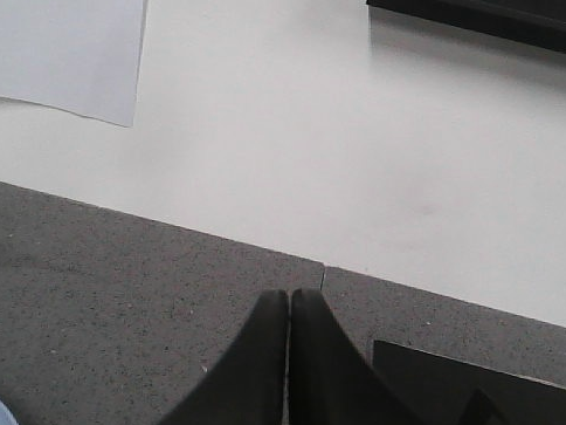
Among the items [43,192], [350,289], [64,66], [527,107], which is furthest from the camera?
[43,192]

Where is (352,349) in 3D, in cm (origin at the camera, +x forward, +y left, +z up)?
(9.3, -1.1, -2.2)

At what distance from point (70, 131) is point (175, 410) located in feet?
1.990

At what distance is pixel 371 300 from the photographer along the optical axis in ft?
2.066

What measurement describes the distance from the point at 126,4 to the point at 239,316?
31.8 centimetres

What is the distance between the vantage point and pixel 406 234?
24.70 inches

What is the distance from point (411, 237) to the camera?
0.627m

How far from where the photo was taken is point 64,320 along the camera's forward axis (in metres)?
0.531

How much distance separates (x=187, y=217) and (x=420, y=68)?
306 millimetres

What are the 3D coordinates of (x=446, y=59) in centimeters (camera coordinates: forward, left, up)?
(52.1, -14.9, 14.0)

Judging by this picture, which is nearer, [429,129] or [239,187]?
[429,129]

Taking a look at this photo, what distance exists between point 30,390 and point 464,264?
0.438 m

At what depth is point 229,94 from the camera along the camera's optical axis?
0.575 m

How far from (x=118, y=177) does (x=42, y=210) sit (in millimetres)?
91

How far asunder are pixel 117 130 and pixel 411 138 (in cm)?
30.9

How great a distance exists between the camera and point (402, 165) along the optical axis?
584 millimetres

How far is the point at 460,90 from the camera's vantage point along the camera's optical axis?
534 millimetres

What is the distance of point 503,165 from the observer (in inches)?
22.23

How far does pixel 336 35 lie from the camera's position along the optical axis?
52.8cm

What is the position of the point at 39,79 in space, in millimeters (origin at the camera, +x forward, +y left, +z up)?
(594, 249, 137)

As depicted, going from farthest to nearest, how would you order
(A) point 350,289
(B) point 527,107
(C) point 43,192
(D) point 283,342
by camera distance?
(C) point 43,192
(A) point 350,289
(B) point 527,107
(D) point 283,342

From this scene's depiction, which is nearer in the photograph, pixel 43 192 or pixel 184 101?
pixel 184 101

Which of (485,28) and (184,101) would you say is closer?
(485,28)
